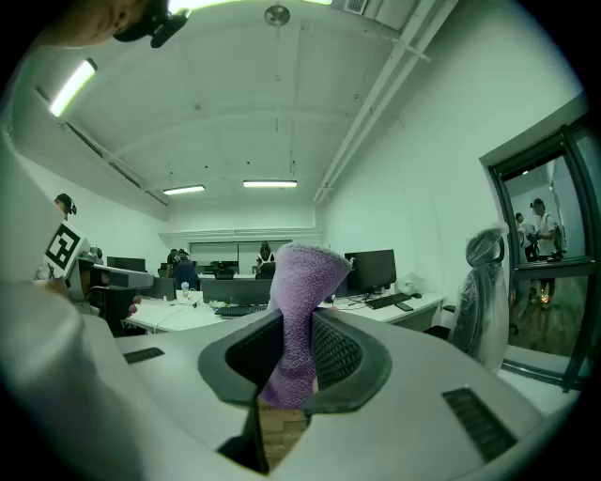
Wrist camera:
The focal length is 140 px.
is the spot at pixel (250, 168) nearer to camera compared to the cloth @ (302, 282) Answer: no
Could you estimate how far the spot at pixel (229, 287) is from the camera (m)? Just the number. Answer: 1.249
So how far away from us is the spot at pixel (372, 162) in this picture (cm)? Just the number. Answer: 195.0
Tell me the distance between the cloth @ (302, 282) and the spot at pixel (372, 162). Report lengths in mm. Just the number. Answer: 2514
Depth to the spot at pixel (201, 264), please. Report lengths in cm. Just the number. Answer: 425.5
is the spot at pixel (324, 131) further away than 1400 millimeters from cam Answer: yes
